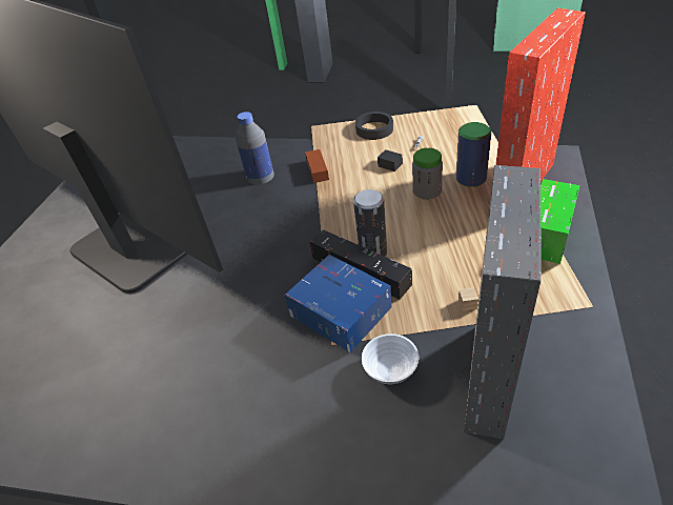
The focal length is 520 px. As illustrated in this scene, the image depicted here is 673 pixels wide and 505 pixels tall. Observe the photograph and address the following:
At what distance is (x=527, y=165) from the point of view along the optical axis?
94.5 centimetres

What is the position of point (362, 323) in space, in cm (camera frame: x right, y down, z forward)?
(4.1, 11.1, 81.4)

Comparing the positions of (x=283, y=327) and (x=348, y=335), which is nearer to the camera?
(x=348, y=335)

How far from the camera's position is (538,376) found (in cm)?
75.3

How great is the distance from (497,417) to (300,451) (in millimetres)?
271

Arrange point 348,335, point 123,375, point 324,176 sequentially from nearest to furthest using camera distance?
1. point 348,335
2. point 123,375
3. point 324,176

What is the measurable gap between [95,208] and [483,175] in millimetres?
754

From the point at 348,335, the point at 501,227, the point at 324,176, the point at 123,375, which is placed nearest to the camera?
the point at 501,227

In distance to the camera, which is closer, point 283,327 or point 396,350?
point 396,350

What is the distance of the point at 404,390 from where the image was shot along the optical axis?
76.3 cm

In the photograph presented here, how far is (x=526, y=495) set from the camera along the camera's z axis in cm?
63.7

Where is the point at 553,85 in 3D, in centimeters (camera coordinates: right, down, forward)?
(38.5, -29.6, 89.7)

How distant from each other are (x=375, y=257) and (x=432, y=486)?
388 millimetres

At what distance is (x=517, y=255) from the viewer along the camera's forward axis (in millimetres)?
501

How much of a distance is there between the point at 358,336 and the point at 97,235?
61.6 centimetres

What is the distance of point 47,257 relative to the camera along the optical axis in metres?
1.08

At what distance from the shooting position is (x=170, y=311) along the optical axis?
93.3 cm

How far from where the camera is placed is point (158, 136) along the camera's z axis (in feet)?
2.23

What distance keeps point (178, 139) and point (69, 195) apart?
29.1 cm

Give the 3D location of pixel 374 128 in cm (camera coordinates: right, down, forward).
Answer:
(9.8, -31.1, 130.2)

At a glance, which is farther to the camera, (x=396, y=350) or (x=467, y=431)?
(x=396, y=350)

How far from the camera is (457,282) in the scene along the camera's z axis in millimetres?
902

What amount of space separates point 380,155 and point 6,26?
0.70 metres
